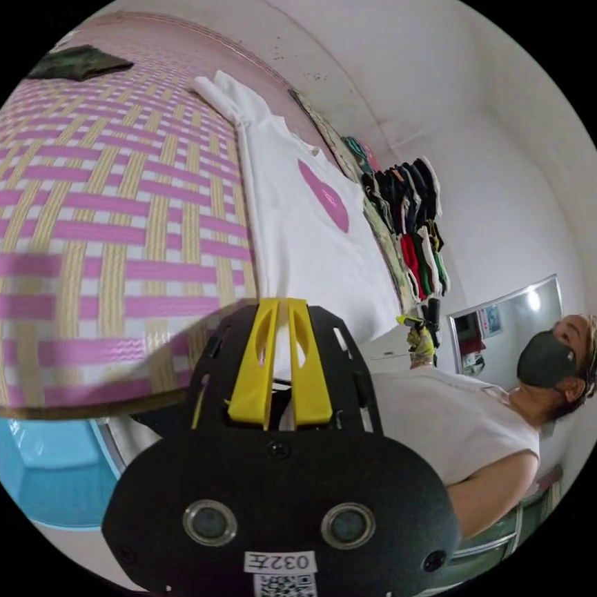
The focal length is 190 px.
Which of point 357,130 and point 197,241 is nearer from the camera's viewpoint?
point 197,241

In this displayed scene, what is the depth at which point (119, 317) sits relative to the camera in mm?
82

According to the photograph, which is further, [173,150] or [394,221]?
[394,221]

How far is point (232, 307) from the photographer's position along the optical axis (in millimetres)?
147

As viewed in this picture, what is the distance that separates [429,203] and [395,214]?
0.225 m

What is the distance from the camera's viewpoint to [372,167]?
5.599ft

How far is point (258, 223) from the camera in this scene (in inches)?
7.66

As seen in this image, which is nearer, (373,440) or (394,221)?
(373,440)

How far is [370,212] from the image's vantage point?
90.4cm

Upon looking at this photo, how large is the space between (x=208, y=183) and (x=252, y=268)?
0.328 ft

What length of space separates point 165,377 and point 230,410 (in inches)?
2.53

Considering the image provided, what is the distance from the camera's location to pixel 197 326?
12.0 centimetres

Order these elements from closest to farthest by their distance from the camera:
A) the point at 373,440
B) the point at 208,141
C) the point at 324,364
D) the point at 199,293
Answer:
the point at 373,440
the point at 324,364
the point at 199,293
the point at 208,141

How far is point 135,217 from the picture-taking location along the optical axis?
3.98 inches

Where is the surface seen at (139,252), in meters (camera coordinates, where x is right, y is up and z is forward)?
(-0.104, 0.031, 0.100)

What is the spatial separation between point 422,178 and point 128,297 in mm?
1295

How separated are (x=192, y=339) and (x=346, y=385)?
0.324 feet

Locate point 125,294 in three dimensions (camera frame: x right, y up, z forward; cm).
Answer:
(-10.2, 0.3, 8.8)

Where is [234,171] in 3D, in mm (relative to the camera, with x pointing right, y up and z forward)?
(-76, 154, 199)

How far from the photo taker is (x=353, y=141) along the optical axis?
157.9cm

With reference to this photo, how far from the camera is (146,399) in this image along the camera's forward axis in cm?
8.1

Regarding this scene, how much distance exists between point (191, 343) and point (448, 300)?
222.2cm

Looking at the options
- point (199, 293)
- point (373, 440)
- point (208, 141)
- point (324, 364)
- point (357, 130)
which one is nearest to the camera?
point (373, 440)
